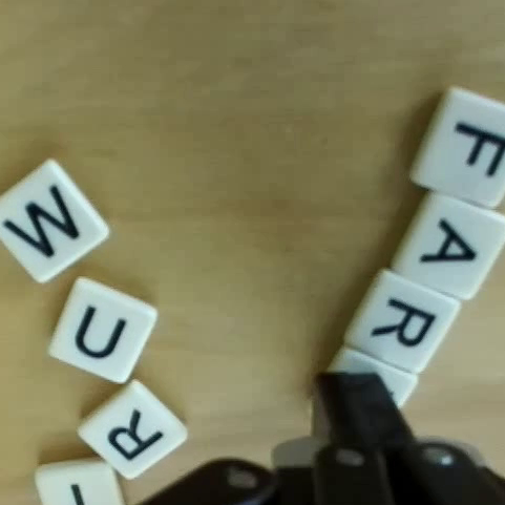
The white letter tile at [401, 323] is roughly 1.9 centimetres across.
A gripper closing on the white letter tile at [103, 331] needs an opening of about 1.8 centimetres.
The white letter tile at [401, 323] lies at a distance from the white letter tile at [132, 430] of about 6.4 centimetres.
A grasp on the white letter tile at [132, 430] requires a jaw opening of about 1.8 centimetres.
